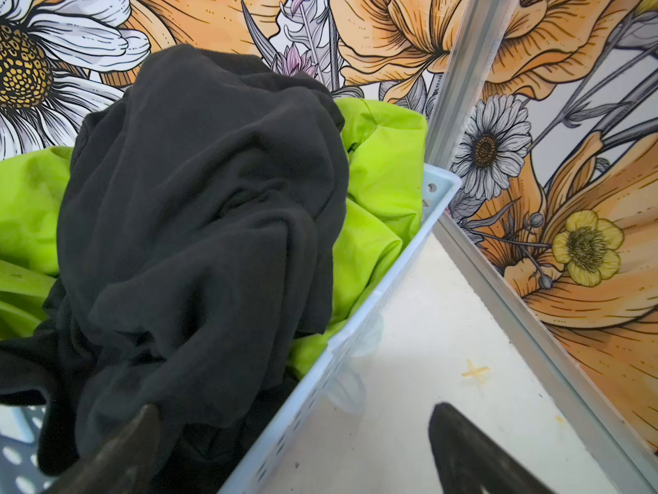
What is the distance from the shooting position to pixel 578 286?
0.299 m

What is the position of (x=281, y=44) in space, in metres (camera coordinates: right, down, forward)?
(-0.061, -0.230, 0.345)

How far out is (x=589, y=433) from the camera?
0.200 metres

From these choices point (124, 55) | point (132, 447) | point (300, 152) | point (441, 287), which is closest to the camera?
point (132, 447)

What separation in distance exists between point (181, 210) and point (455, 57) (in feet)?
1.394

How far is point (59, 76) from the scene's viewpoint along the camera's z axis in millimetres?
303

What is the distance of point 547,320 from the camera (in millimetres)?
327

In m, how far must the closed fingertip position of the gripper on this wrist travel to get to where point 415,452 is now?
0.124

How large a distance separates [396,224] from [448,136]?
0.300m

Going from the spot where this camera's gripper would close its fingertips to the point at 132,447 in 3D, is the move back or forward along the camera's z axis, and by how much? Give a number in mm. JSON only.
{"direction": "back", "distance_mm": 22}

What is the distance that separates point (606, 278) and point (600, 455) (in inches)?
5.89

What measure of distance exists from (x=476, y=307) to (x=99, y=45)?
0.479 meters

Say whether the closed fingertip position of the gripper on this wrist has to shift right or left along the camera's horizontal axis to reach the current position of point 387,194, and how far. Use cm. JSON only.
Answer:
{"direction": "right", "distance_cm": 5.4}

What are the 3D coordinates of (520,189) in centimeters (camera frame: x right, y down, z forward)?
(21.8, -6.1, 35.4)

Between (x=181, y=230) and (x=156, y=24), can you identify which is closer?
(x=181, y=230)

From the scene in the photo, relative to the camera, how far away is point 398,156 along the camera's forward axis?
0.688 feet

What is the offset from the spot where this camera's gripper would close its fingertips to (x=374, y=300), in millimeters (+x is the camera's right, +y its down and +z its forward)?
(36, -28, 60)

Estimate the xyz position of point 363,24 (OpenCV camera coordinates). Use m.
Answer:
(0.039, -0.251, 0.355)

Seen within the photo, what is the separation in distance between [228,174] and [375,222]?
4.01 inches

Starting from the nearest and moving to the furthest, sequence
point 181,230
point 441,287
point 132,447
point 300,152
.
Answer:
1. point 132,447
2. point 181,230
3. point 300,152
4. point 441,287

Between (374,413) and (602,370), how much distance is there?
236 millimetres

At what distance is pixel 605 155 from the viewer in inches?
10.85

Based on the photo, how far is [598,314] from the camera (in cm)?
28.3

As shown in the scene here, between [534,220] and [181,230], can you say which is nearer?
[181,230]

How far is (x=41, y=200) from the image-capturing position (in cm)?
15.1

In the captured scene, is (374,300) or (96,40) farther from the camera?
(96,40)

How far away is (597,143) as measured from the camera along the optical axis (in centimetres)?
28.1
